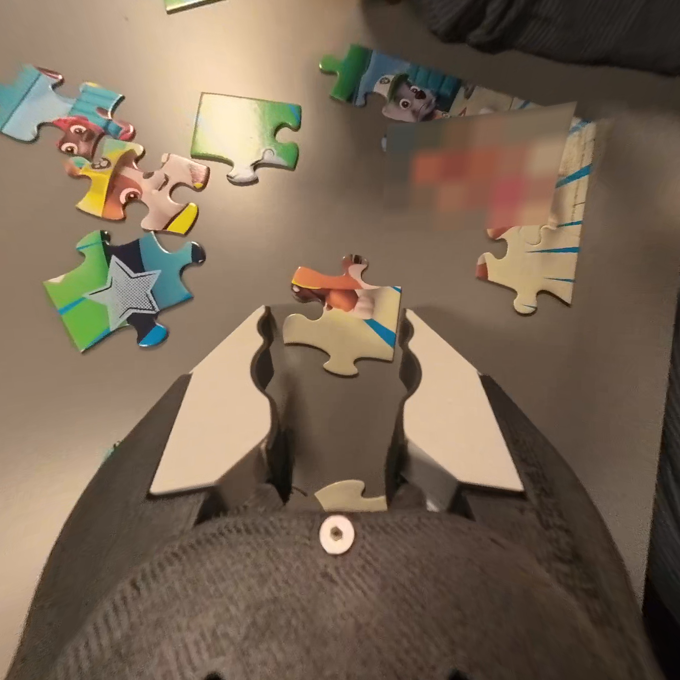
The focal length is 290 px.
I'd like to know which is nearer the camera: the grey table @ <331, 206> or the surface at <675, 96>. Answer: the grey table @ <331, 206>
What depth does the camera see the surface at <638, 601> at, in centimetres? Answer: 14.2 centimetres
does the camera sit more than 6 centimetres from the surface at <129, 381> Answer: yes
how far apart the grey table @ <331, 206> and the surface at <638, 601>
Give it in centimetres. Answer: 26.0 centimetres
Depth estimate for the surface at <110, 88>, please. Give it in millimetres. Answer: 167 millimetres
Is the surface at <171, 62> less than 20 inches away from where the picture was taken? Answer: yes
